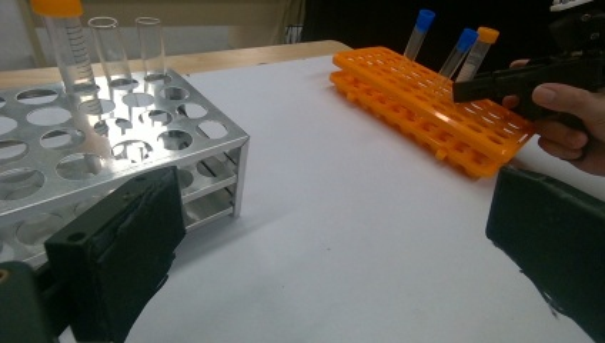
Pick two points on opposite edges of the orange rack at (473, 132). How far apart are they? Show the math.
Actual size ≈ 23.4 cm
Edges: (334, 63), (513, 155)
Size in the image = √((513 − 334)² + (155 − 63)²) = 201 px
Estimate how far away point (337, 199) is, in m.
0.27
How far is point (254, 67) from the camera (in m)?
0.44
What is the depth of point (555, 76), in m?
0.29
